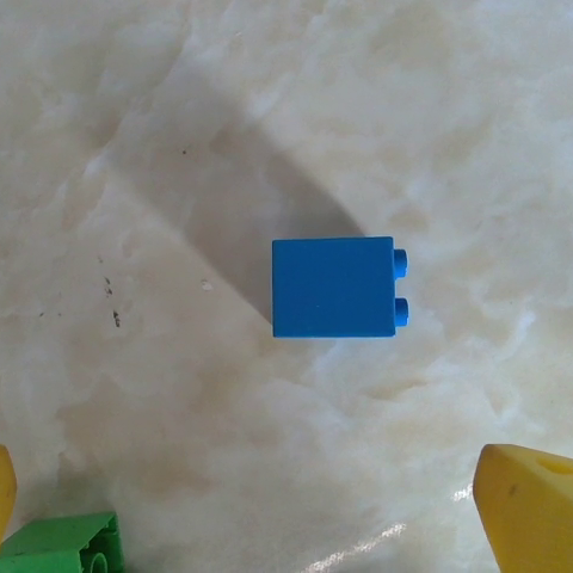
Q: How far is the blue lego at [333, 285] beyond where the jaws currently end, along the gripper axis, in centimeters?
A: 6.5
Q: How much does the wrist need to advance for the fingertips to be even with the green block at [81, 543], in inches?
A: 1.6
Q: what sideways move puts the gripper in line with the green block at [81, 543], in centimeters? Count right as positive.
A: -5.7
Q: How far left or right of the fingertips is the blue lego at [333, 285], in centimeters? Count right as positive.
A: +2.8
